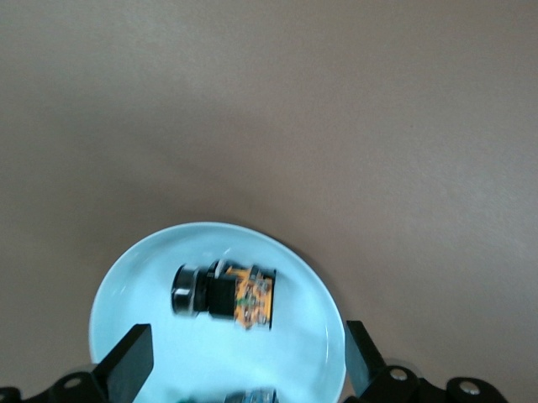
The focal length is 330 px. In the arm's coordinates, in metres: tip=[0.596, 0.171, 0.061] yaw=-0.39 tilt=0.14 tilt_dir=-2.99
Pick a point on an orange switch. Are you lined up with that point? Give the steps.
Orange switch: pixel (226, 295)
Spot straight below the gripper: (265, 287)
Gap right in the image: about -0.025 m
Gap up in the image: about -0.004 m
Image right, in the arm's axes = (cos(yaw), sin(yaw)) = (cos(-0.39), sin(-0.39)) = (0.925, -0.380)
Image up, in the arm's axes = (-sin(yaw), cos(yaw)) = (0.380, 0.925)
Move = gap right * image right + gap up * image up = -0.025 * (0.925, -0.380) + (-0.004) * (0.380, 0.925) = (-0.025, 0.006) m
Target = tip + move = (0.596, 0.171) + (-0.025, 0.006) = (0.571, 0.177) m
Distance to move = sqrt((-0.025)^2 + 0.006^2) = 0.026 m
Lined up (within 0.02 m)? 0.026 >= 0.02, so no
